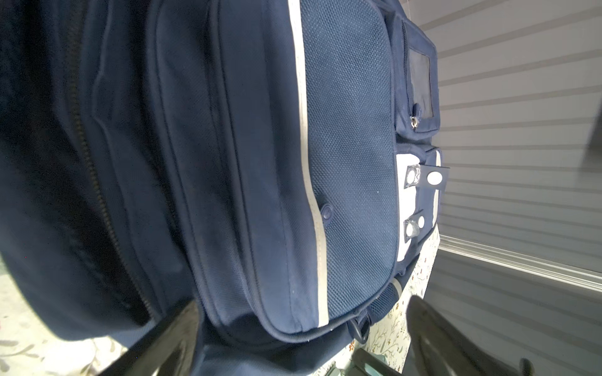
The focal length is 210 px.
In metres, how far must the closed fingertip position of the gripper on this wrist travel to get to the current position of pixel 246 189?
0.059

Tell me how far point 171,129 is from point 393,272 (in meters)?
0.216

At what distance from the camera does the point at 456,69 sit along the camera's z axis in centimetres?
42.6

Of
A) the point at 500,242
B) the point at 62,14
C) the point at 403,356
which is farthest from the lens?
the point at 500,242

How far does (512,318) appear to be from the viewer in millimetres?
601

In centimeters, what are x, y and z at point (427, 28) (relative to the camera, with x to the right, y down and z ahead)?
(24.5, -28.8, 40.7)

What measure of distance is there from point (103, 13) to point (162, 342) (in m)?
0.121

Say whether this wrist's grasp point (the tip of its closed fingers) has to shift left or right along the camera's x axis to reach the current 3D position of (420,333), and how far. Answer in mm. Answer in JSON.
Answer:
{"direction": "right", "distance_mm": 48}

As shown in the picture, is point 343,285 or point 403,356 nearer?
point 343,285

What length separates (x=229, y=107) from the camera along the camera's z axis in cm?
10.3

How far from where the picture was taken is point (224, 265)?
0.115 m

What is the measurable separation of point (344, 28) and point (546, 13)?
15.86 inches

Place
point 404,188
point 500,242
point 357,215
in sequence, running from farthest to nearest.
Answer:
point 500,242, point 404,188, point 357,215

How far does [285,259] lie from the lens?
125 millimetres

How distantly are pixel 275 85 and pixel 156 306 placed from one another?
0.120m

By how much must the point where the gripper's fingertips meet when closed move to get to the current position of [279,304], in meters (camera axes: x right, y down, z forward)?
(-0.012, 0.015, 0.032)

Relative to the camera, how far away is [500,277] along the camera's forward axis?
672 millimetres

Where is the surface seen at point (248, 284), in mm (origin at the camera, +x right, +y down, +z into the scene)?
(-30, 51, 119)

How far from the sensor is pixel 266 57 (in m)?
0.112

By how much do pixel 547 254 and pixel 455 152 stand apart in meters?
0.410

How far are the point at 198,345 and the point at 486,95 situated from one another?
59.2 centimetres

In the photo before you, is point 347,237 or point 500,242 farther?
point 500,242

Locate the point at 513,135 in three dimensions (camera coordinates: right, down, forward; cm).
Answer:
(45.4, -10.4, 45.0)

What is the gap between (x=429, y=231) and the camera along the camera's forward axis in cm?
30.2

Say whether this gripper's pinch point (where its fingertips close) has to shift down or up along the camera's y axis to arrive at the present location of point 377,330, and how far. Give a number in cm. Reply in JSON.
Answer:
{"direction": "down", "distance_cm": 23.4}

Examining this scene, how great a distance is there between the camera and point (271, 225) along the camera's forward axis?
0.119 meters
